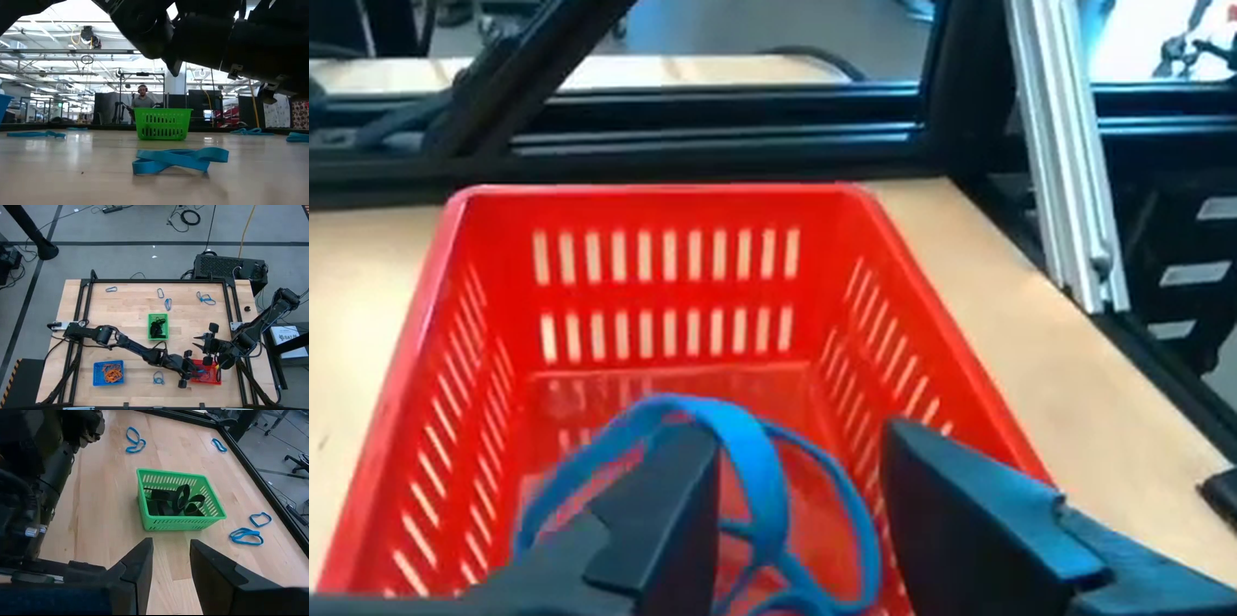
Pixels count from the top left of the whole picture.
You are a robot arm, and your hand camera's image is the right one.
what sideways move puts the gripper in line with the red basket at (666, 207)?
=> Left 3 centimeters.
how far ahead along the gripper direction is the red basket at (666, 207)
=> Around 10 centimeters.
